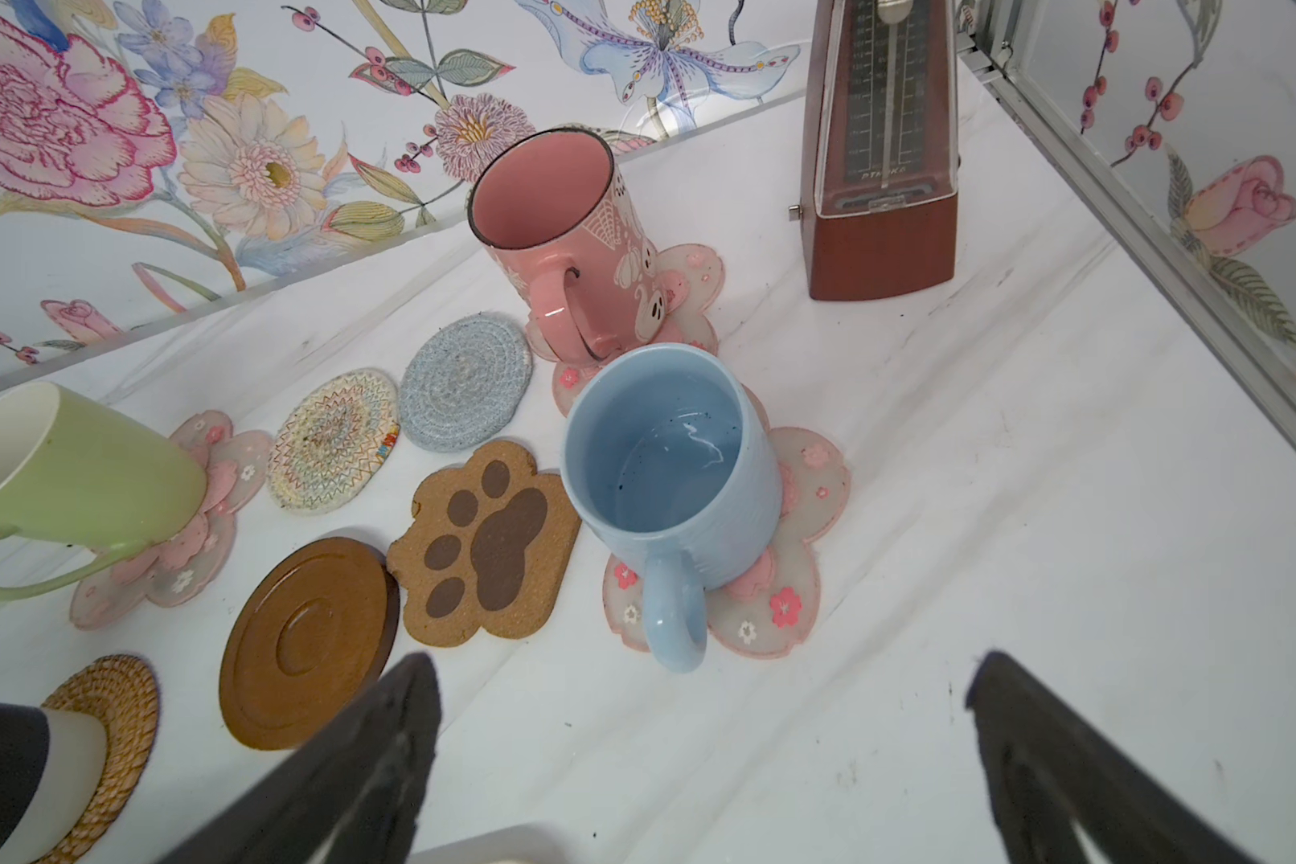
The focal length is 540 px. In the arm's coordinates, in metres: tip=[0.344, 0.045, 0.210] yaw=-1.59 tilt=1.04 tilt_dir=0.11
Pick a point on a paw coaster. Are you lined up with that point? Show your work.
Paw coaster: pixel (481, 557)
Spot straight below the gripper: (787, 716)
Gap right in the picture ≈ -0.176 m
Gap up in the picture ≈ 0.081 m
Picture right, in the arm's axes = (cos(yaw), sin(yaw)) = (cos(-1.59), sin(-1.59)) = (-0.019, -1.000)
Picture up, in the arm's axes = (-sin(yaw), cos(yaw)) = (1.000, -0.019)
Move = gap right · picture right + gap up · picture up = -0.176 · (-0.019, -1.000) + 0.081 · (1.000, -0.019) = (0.084, 0.174) m
New position = tip + move = (0.344, 0.045) + (0.084, 0.174) = (0.428, 0.219) m
Distance to move = √(0.084² + 0.174²) = 0.193 m
Lined up (within 0.02 m)? 0.193 ≥ 0.02, so no
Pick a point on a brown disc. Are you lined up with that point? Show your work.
Brown disc: pixel (309, 644)
Spot straight below the gripper: (787, 716)
Gap right in the picture ≈ -0.280 m
Gap up in the picture ≈ 0.039 m
Picture right, in the arm's axes = (cos(yaw), sin(yaw)) = (cos(-1.59), sin(-1.59)) = (-0.019, -1.000)
Picture up, in the arm's axes = (-sin(yaw), cos(yaw)) = (1.000, -0.019)
Move = gap right · picture right + gap up · picture up = -0.280 · (-0.019, -1.000) + 0.039 · (1.000, -0.019) = (0.044, 0.279) m
New position = tip + move = (0.344, 0.045) + (0.044, 0.279) = (0.388, 0.324) m
Distance to move = √(0.044² + 0.279²) = 0.282 m
Lined up (within 0.02 m)? 0.282 ≥ 0.02, so no
